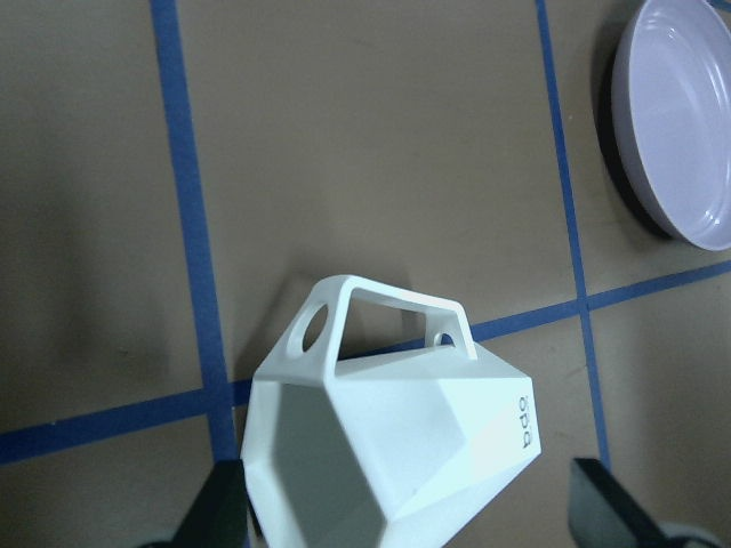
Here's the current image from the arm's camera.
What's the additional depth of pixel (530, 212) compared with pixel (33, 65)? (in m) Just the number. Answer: 0.137
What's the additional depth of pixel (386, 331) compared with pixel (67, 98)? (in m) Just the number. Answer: 0.068
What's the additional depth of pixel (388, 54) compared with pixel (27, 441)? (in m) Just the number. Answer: 0.094
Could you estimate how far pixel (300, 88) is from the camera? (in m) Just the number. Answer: 0.237
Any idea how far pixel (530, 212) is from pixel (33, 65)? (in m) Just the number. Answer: 0.255
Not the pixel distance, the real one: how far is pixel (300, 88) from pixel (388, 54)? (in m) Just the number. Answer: 0.057
